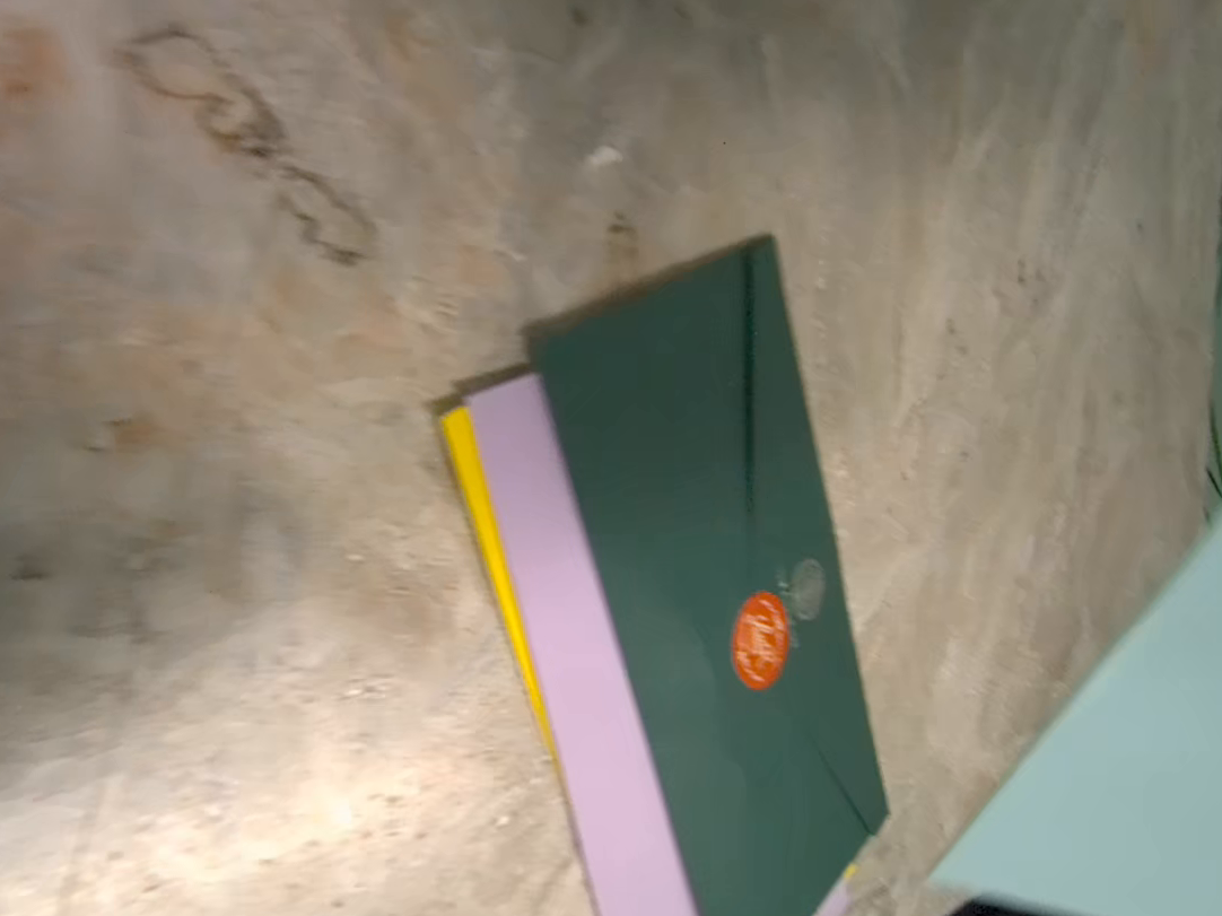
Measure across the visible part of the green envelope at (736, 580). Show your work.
Physical span: about 22.1 cm
Opposite edges: (650, 291), (828, 886)
Span in pixels = sqrt((828 - 650)^2 + (886 - 291)^2) = 621 px
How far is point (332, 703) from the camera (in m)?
0.178
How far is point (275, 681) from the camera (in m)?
0.170
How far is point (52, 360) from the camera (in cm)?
14.2
